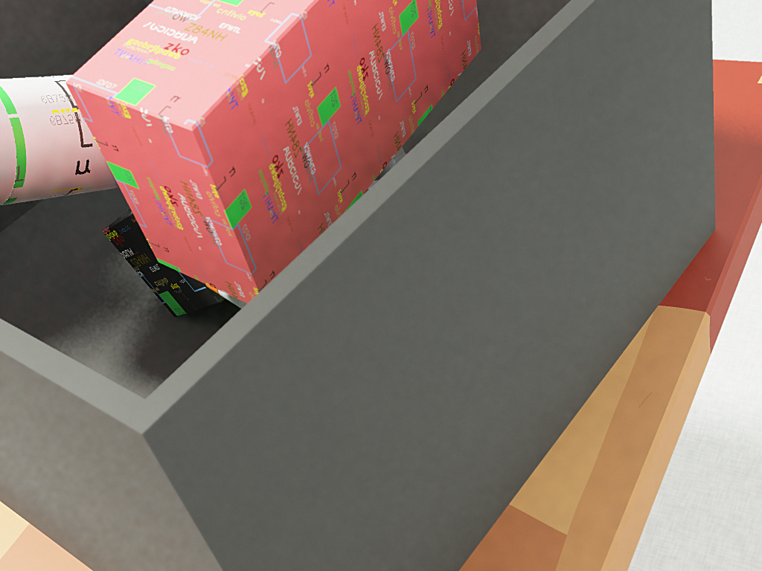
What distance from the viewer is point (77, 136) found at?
0.49m

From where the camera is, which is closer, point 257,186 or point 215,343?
point 215,343

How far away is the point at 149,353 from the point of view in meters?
0.52

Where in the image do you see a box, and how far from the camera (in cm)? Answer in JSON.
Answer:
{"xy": [263, 119], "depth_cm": 34.4}

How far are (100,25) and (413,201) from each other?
0.43m

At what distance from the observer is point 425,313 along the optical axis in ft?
1.05

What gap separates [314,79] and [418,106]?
8.3 centimetres

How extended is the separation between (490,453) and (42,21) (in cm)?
41.1

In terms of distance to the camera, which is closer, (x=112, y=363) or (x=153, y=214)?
(x=153, y=214)

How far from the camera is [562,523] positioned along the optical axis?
395mm

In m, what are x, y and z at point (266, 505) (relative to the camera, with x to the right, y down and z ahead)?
(-0.032, 0.062, 0.286)

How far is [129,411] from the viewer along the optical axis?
0.25 m

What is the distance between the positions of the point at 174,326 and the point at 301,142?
0.20 meters

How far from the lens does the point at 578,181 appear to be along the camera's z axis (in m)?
0.37

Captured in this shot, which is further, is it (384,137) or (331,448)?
(384,137)

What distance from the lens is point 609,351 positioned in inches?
17.38

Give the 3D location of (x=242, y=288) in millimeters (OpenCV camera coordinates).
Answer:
(-52, 1, 386)

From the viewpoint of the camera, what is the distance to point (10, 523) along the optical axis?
0.46 m
